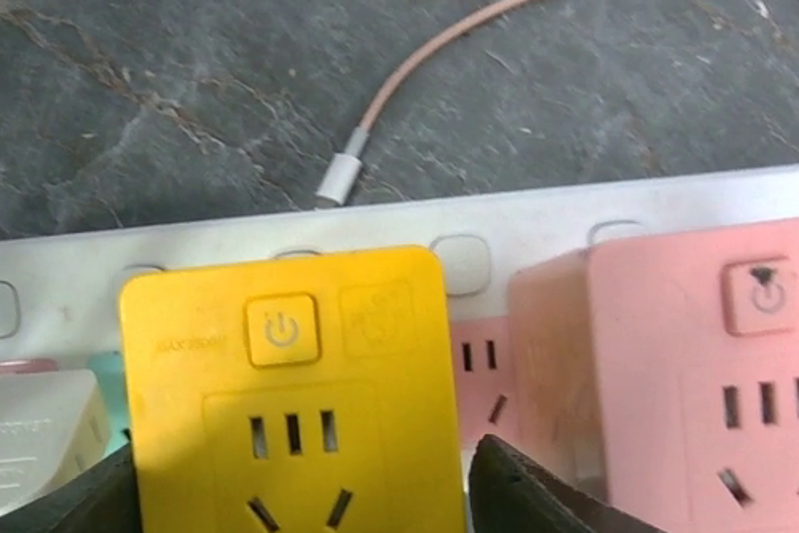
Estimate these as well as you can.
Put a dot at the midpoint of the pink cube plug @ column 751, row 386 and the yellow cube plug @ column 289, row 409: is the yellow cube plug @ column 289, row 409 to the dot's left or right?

left

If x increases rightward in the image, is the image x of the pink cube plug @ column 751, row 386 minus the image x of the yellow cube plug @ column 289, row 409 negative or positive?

positive

